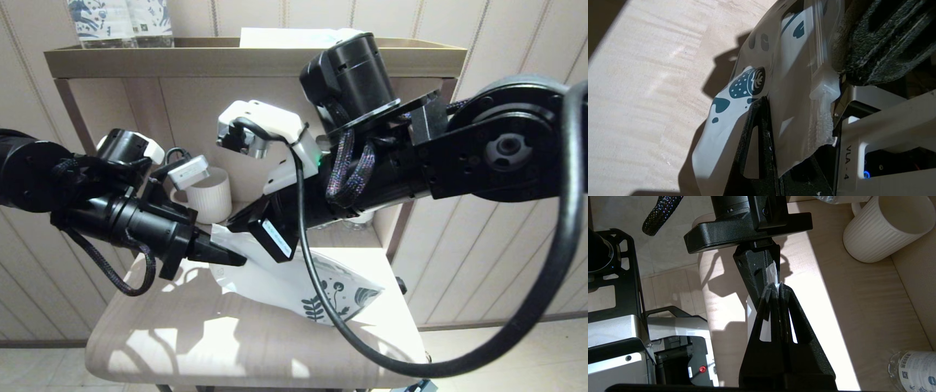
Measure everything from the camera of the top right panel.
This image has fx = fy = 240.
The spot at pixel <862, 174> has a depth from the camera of 40 centimeters.
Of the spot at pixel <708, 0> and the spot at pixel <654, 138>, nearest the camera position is the spot at pixel <654, 138>.
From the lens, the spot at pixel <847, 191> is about 41 centimeters away.
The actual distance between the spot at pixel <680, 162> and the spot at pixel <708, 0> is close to 18 centimeters.
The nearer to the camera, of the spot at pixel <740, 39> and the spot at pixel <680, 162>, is the spot at pixel <680, 162>.
